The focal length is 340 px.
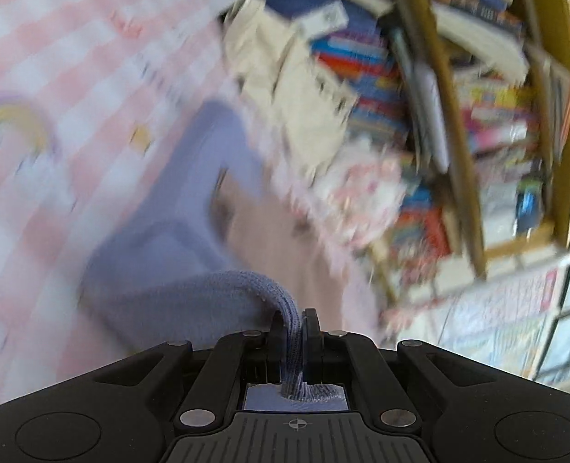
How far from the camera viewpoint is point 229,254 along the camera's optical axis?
0.295 meters

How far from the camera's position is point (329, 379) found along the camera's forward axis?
98 millimetres

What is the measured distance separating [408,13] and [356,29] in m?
0.110

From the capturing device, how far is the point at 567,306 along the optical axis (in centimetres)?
144.6

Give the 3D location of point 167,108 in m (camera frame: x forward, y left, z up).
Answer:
(0.292, 0.110, 0.114)

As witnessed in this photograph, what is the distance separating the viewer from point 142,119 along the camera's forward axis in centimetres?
25.5

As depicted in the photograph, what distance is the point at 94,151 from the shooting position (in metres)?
0.201

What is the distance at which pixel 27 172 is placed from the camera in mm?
149

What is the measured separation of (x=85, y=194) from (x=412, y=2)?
1.933 ft

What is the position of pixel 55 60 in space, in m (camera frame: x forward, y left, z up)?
(0.176, 0.160, 0.118)

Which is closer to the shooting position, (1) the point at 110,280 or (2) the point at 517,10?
(1) the point at 110,280

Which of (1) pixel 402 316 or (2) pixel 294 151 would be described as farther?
(1) pixel 402 316

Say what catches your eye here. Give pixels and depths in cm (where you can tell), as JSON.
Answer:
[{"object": "pink checked bed cover", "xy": [23, 57]}, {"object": "cream garment", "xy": [294, 70], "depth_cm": 51.2}, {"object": "lilac ribbed hem", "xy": [252, 286]}, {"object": "pink plush toy", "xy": [362, 194], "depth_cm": 61.7}]

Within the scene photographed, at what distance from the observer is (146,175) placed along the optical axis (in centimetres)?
24.5

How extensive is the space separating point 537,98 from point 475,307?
1.203 m

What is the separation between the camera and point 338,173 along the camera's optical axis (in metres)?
0.616

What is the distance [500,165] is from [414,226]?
0.276m

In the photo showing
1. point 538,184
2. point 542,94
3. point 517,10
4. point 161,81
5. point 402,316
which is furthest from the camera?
point 402,316
